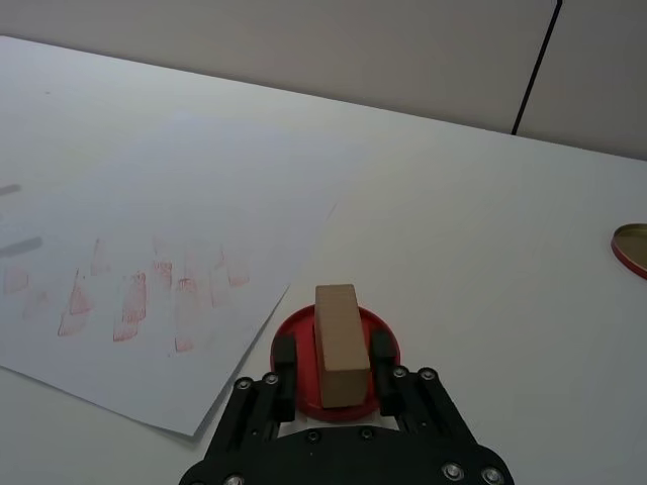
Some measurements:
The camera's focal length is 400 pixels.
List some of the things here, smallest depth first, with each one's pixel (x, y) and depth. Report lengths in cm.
1. red round ink pad: [300, 324]; 21.4 cm
2. white paper sheet: [154, 273]; 24.7 cm
3. red round lid: [629, 241]; 28.8 cm

